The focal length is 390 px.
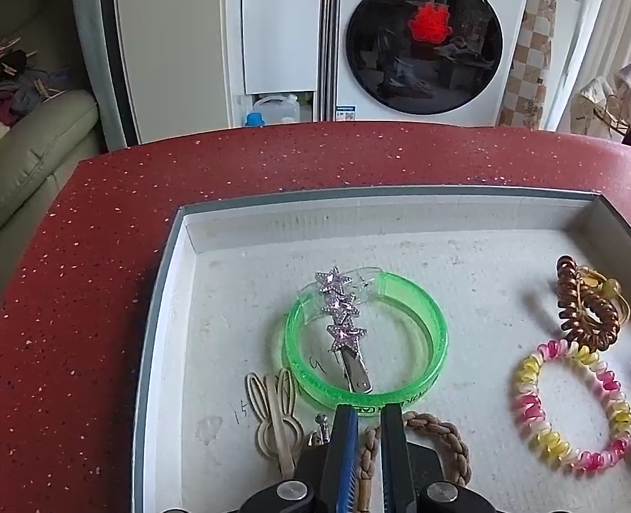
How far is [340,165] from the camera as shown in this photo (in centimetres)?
31.1

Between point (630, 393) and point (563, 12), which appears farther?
point (563, 12)

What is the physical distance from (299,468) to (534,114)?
1507mm

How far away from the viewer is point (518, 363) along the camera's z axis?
0.544 feet

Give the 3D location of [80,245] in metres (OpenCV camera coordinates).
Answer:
(-0.180, -0.015, 0.256)

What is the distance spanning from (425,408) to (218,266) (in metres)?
0.139

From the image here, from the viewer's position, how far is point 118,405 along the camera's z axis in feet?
0.536

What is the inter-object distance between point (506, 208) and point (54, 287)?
31.3 cm

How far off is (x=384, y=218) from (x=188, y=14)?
0.799 meters

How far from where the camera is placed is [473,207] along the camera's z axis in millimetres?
231

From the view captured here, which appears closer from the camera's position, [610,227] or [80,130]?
[610,227]

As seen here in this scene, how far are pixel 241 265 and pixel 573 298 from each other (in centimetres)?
18.7

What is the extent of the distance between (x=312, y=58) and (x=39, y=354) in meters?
1.156

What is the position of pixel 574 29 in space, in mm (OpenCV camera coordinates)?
(938, -948, 1068)

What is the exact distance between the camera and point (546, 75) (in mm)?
1115

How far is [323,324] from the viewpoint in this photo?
17.1cm

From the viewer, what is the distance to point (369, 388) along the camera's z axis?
5.87 inches

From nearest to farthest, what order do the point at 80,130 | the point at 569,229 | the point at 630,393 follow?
the point at 630,393 → the point at 569,229 → the point at 80,130

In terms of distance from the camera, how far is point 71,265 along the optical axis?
24.1cm

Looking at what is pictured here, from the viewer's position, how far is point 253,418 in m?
0.154

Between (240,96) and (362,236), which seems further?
(240,96)

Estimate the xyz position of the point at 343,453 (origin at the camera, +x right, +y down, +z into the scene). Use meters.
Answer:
(0.006, 0.049, 0.087)

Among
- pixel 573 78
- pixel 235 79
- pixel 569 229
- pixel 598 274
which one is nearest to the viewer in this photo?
pixel 598 274
